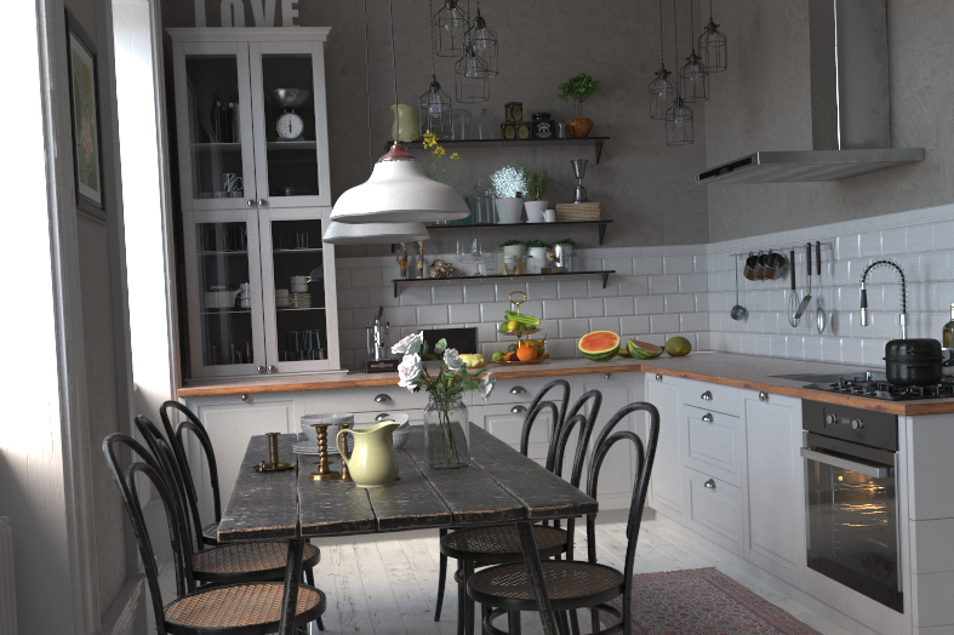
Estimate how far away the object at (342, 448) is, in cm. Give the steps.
Edge pixels: (346, 423), (343, 480)
True size ≈ 16.4 cm
Apparent size = √((346 − 343)² + (480 − 423)²) = 57 px
Focal length ≈ 1070 px
Depth = focal length × true size / apparent size = 1070 × 16.4 / 57 = 307.9 cm
